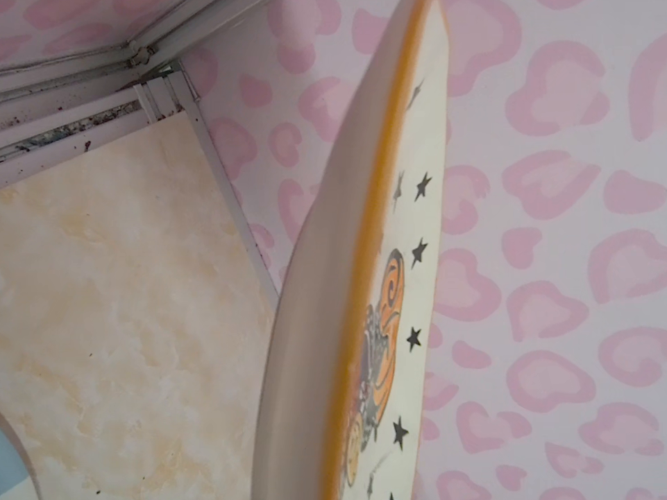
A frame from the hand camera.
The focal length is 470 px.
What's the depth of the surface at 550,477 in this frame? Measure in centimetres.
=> 51.7 cm
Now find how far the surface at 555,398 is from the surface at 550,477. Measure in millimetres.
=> 103 mm
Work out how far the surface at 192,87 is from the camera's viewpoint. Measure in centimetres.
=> 46.8 cm
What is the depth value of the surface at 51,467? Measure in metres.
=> 0.282 m
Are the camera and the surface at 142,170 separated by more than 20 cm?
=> Yes
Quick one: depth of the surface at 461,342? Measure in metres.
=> 0.484 m
